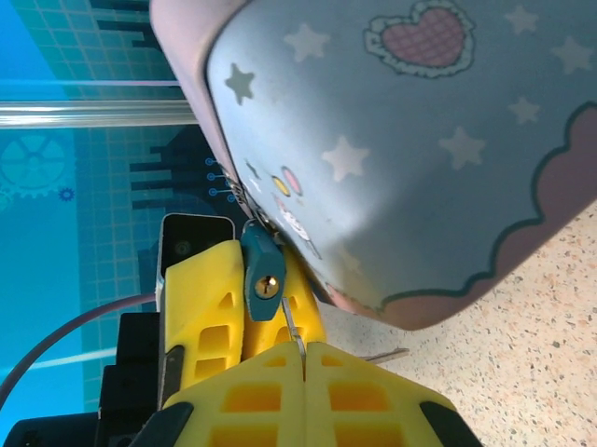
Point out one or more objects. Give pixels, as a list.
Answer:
- key [293, 333]

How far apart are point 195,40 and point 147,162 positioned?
80.2 centimetres

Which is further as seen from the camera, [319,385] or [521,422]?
[521,422]

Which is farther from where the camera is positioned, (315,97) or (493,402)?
(493,402)

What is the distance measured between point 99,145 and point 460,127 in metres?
0.872

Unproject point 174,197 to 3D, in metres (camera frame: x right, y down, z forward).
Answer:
(-0.272, -0.064, 0.794)

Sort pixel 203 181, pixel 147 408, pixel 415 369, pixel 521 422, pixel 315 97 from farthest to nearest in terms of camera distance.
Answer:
pixel 203 181, pixel 415 369, pixel 521 422, pixel 147 408, pixel 315 97

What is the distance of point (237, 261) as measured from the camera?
4.67 inches

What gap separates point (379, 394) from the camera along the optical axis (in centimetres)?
6.9

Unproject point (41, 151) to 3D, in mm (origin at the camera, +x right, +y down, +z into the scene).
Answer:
(-533, -157, 745)

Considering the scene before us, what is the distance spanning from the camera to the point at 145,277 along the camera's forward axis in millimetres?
740

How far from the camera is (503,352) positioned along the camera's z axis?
0.717 feet

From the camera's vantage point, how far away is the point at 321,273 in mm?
100

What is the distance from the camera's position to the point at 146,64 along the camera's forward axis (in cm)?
69.3

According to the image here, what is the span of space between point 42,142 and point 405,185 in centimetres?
90.4

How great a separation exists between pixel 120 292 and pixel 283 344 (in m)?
0.732

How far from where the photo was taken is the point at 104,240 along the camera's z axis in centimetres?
73.7

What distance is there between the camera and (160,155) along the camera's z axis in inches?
31.79
